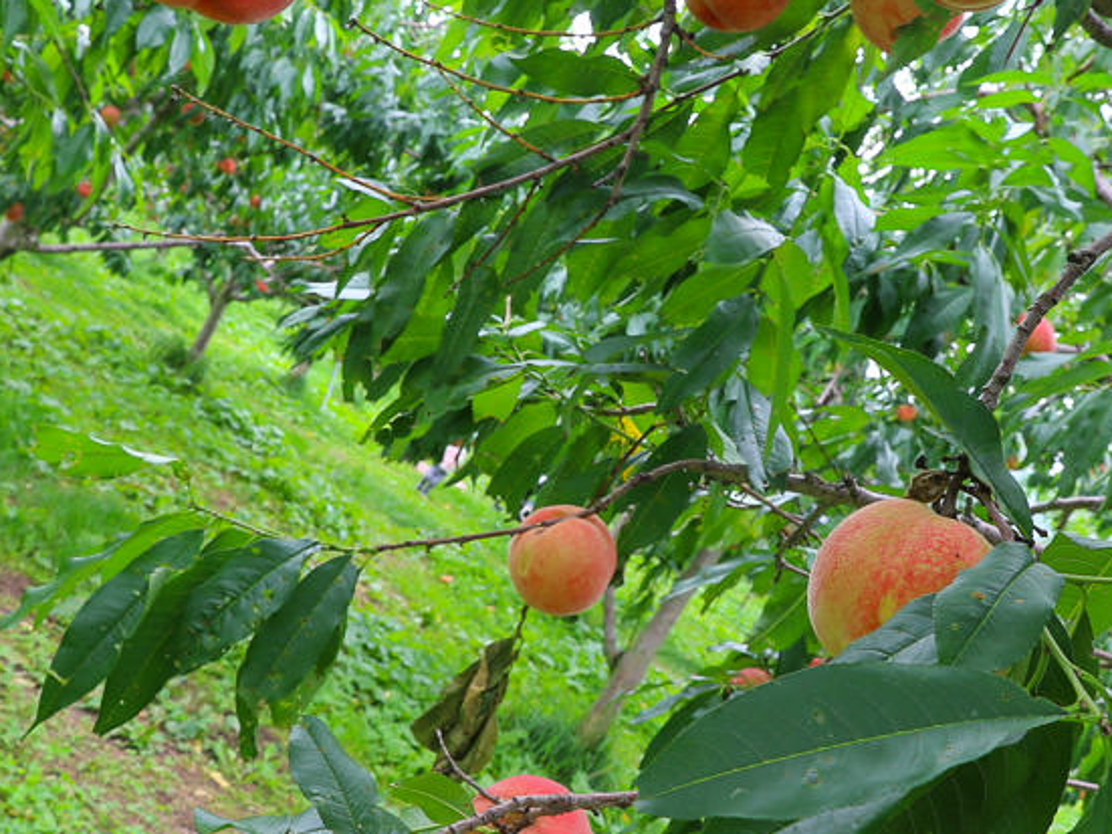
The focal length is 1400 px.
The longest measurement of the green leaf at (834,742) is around 0.135 m.
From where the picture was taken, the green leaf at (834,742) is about 0.445 m away.
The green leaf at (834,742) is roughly 0.043 m across.
